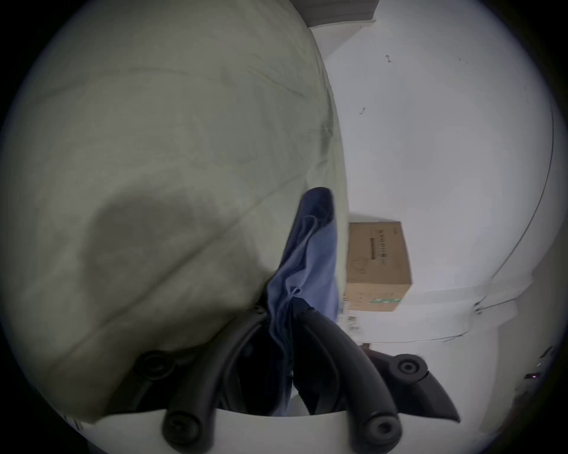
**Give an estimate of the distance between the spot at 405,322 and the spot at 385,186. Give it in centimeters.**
231.5 cm

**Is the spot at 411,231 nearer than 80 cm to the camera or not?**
no

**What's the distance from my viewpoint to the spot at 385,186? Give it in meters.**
1.085 m

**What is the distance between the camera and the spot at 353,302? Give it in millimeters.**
1203 mm

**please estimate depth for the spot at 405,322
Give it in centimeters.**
192.5 cm

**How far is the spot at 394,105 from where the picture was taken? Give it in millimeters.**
679 mm

